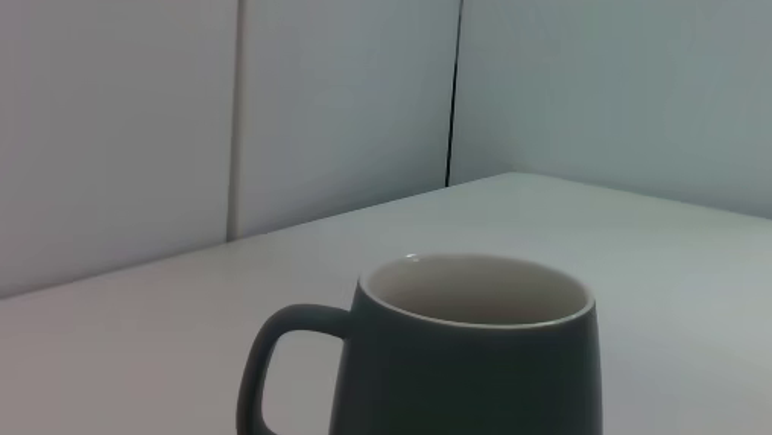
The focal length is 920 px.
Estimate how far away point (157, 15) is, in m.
0.563
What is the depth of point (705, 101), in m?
0.862
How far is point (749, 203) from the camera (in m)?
0.862
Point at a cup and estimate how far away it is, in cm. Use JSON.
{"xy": [471, 371], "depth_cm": 26.8}
